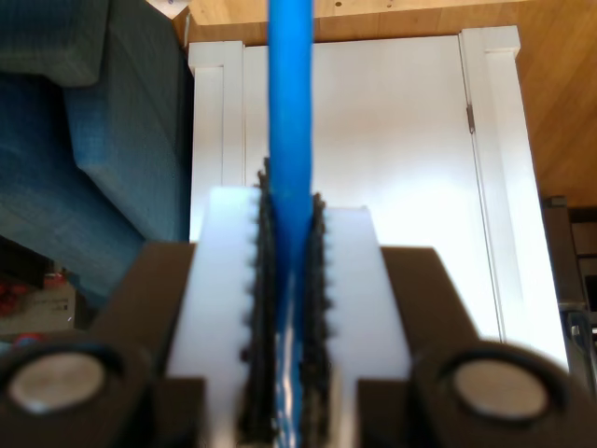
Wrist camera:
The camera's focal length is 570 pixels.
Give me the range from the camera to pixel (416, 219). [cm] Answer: 180.0 cm.
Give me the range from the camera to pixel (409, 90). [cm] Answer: 194.8 cm.
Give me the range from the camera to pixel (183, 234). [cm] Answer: 182.6 cm.
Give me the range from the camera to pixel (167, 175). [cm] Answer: 163.3 cm.
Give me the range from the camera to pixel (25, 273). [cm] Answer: 298.7 cm.
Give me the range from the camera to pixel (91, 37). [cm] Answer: 111.2 cm.
